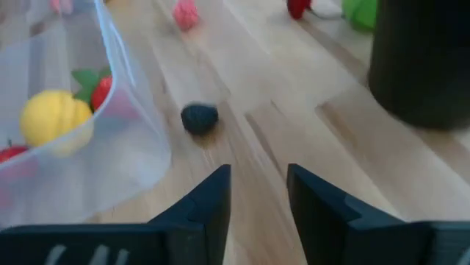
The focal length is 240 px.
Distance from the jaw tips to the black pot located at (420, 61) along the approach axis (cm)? about 3.8 cm
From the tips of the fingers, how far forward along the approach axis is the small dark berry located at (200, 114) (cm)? about 7.3 cm
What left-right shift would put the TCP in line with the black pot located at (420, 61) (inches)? 3.4 in right
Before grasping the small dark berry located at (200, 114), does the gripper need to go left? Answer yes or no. yes
